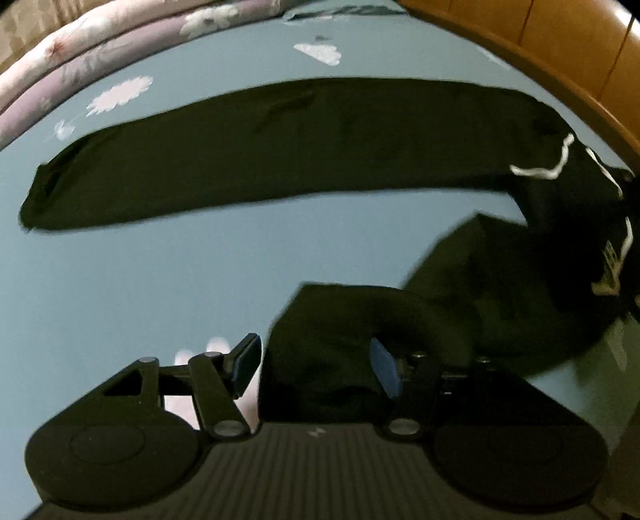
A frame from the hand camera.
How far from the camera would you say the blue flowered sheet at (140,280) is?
The camera is 210 millimeters from the blue flowered sheet at (140,280).

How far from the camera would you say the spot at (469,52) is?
The camera is 516 millimeters from the spot at (469,52).

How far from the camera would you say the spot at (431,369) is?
The camera is 88 millimeters from the spot at (431,369).

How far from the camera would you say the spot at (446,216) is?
The camera is 250 millimeters from the spot at (446,216).

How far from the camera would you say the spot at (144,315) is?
The camera is 196 millimeters from the spot at (144,315).

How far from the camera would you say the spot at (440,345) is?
The camera is 147 millimeters from the spot at (440,345).

